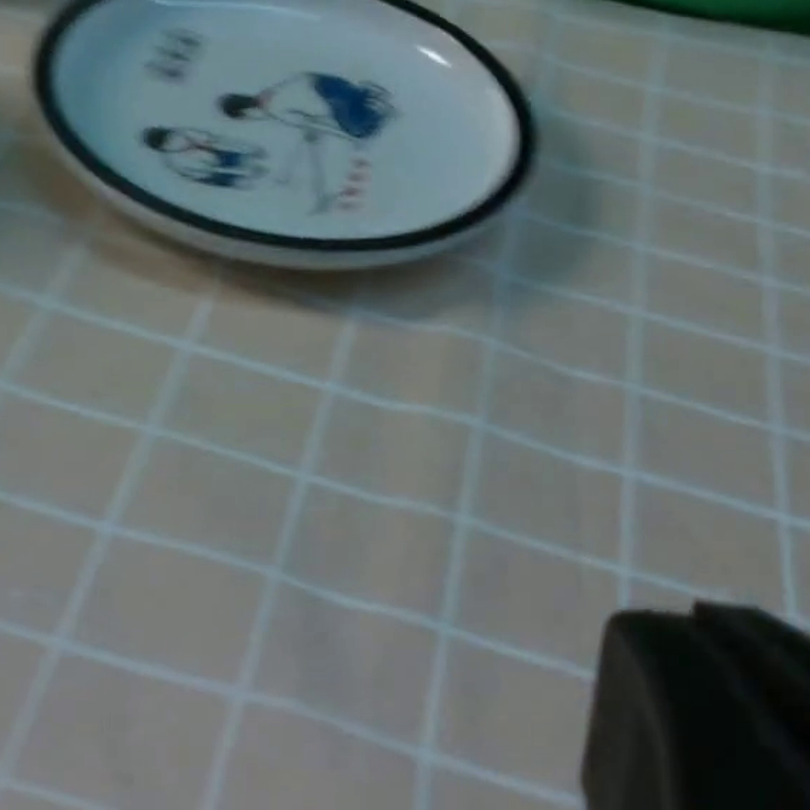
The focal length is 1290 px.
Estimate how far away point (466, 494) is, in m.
0.39
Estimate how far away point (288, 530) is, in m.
0.36
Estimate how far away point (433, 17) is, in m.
0.54
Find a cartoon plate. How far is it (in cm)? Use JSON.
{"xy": [286, 117], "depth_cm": 50.1}
